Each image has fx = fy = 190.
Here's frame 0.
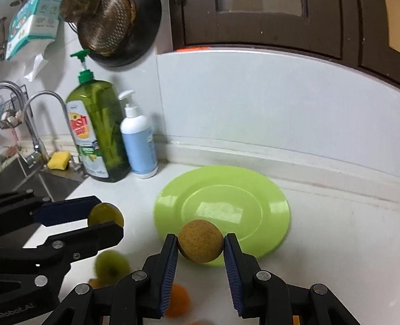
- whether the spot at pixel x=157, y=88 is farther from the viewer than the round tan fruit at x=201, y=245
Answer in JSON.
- {"answer": true}
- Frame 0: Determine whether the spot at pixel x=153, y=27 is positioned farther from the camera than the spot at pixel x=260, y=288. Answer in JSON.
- {"answer": true}
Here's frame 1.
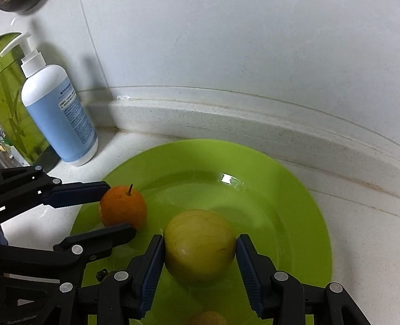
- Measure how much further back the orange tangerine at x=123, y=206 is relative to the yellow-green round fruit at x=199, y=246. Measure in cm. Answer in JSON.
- {"answer_cm": 3.5}
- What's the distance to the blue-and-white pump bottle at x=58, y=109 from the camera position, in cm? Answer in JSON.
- {"answer_cm": 15.9}
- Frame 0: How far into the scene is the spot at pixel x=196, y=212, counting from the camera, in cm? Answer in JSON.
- {"answer_cm": 31.3}
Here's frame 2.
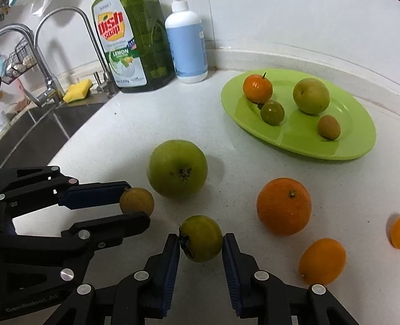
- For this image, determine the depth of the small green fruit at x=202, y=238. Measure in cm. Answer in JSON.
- {"answer_cm": 10.3}
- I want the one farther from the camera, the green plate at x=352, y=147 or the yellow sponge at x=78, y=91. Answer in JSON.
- {"answer": "yellow sponge"}
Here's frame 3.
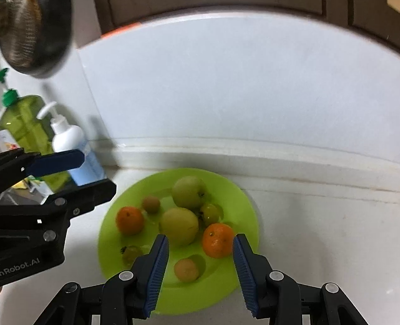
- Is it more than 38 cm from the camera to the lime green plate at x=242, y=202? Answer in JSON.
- {"answer": false}
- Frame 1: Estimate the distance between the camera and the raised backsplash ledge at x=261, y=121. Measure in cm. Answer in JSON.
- {"answer_cm": 17.8}
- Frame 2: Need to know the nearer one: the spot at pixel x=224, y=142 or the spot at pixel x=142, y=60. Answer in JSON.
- {"answer": "spot at pixel x=224, y=142"}
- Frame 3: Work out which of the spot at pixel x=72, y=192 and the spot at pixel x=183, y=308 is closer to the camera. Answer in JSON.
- {"answer": "spot at pixel x=72, y=192"}
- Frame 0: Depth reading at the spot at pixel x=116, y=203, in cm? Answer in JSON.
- {"answer_cm": 34.9}
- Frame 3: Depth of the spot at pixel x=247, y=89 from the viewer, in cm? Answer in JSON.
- {"answer_cm": 23.8}
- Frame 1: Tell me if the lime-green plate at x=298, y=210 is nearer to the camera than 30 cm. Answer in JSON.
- {"answer": true}
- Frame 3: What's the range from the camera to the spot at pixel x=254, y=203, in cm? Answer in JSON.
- {"answer_cm": 27.6}
